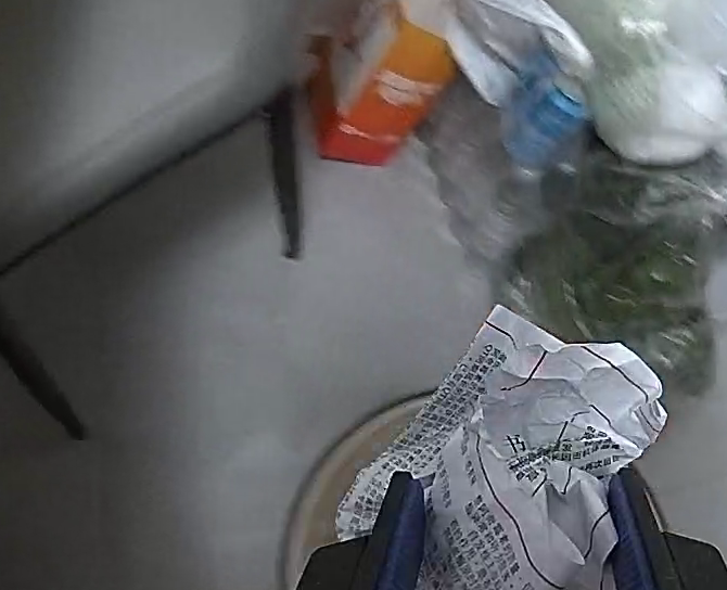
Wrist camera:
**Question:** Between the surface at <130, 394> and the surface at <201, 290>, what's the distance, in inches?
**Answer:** 6.7 inches

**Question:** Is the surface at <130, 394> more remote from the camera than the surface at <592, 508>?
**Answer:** yes

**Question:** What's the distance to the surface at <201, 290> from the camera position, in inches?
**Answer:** 34.9 inches

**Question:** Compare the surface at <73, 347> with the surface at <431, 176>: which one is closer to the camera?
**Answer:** the surface at <73, 347>

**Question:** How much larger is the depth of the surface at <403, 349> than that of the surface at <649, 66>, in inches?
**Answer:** 10.8 inches

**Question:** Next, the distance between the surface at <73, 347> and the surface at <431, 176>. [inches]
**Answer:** 23.3 inches

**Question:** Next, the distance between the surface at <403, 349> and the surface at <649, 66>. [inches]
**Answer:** 18.9 inches

